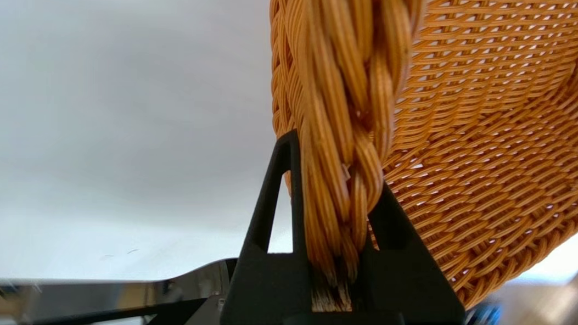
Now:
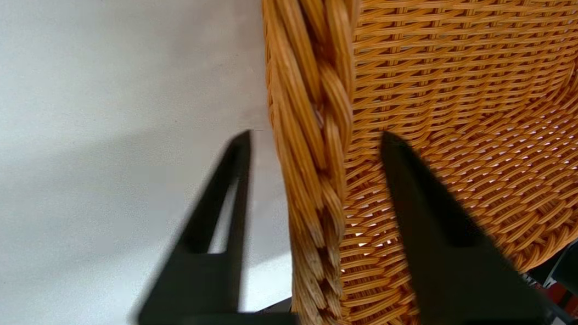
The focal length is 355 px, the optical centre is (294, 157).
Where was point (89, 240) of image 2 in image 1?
[194, 130]
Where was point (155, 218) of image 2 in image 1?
[234, 136]
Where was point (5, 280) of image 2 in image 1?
[137, 132]
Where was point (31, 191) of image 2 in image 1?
[189, 80]
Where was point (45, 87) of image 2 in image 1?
[234, 27]
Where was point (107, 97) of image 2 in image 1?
[255, 47]
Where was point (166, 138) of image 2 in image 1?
[267, 86]
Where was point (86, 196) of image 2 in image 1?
[211, 99]
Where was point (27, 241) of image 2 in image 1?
[166, 111]
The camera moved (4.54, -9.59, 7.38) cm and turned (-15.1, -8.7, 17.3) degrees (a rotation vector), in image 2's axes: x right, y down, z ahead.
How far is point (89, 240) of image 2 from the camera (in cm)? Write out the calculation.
Match in image 1: (194, 130)
Lens distortion: small
Corrected for the turn = (194, 130) rotated by (15.1, 8.7, -17.3) degrees = (229, 60)
Shift in y = 60 - 240 = -180 px
Pixels from centre = 60 - 157 = -97 px
Depth = (focal length * move down - pixels from centre * move ahead) / shift = (355 * (-9.59) - (-97) * 7.38) / (-180) = (-3404.45 - (-715.86)) / (-180) = -2688.59 / (-180) = 14.9 cm
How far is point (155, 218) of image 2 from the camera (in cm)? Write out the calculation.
Match in image 1: (234, 136)
Lens distortion: small
Corrected for the turn = (234, 136) rotated by (15.1, 8.7, -17.3) degrees = (268, 52)
Shift in y = 52 - 218 = -166 px
Pixels from centre = 52 - 157 = -105 px
Depth = (focal length * move down - pixels from centre * move ahead) / shift = (355 * (-9.59) - (-105) * 7.38) / (-166) = (-3404.45 - (-774.9)) / (-166) = -2629.55 / (-166) = 15.8 cm
